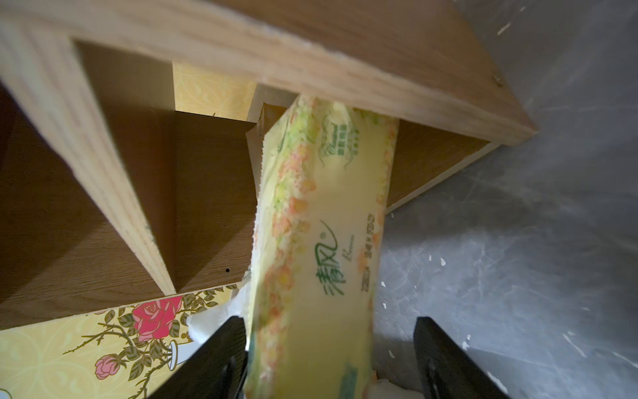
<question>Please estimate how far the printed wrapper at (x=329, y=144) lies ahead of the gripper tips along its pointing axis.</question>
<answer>17 millimetres</answer>
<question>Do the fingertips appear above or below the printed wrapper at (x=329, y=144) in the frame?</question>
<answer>below</answer>
